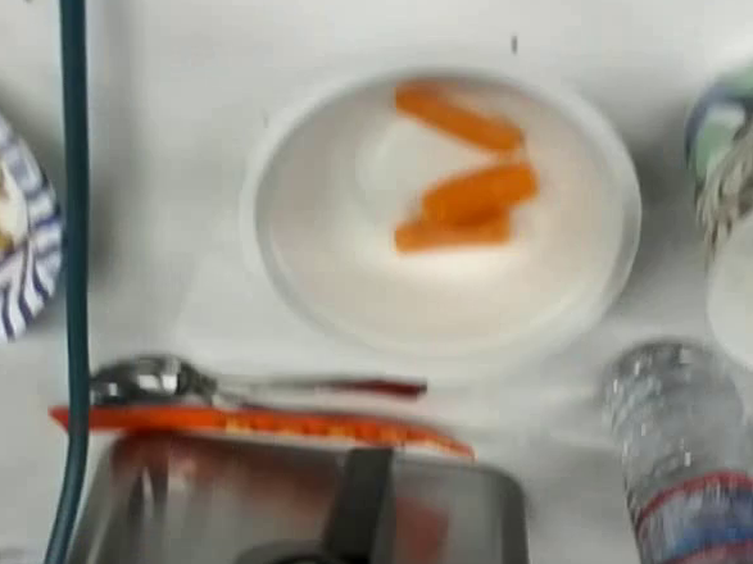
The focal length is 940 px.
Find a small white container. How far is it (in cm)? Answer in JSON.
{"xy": [461, 312], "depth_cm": 42.5}
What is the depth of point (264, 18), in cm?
34.4
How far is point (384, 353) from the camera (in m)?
0.421
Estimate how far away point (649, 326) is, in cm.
45.4
